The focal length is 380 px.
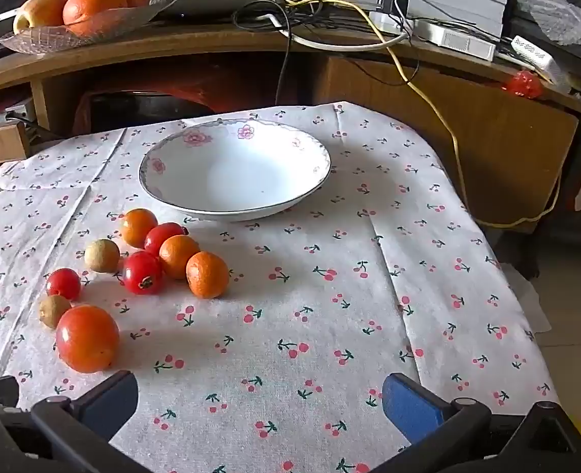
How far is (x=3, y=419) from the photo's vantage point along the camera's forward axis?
0.202 ft

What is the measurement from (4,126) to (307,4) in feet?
1.570

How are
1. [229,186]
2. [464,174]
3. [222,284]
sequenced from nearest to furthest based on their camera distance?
1. [222,284]
2. [229,186]
3. [464,174]

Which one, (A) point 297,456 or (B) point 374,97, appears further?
(B) point 374,97

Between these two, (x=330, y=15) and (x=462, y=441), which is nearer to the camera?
(x=462, y=441)

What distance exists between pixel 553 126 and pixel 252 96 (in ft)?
1.627

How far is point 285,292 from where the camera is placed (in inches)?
10.82

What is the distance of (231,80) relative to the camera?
549 mm

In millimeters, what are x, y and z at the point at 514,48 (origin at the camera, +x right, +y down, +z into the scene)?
(434, -376, 570)

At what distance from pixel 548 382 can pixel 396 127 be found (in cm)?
35.2

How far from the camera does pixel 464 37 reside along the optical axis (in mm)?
523

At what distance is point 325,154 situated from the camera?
14.49 inches

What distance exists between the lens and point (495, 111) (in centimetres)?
48.8

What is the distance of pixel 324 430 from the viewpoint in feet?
0.639

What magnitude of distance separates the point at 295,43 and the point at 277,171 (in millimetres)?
186

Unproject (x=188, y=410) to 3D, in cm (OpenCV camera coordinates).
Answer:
(-5.9, 10.1, 19.9)

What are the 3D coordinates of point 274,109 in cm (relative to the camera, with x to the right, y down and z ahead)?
(-1.9, -16.8, 47.9)

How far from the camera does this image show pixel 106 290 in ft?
0.867

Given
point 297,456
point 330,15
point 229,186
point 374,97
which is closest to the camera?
point 297,456

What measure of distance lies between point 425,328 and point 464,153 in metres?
0.373

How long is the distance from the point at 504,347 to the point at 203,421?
0.714ft

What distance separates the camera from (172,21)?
505 millimetres

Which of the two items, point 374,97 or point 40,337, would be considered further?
point 374,97
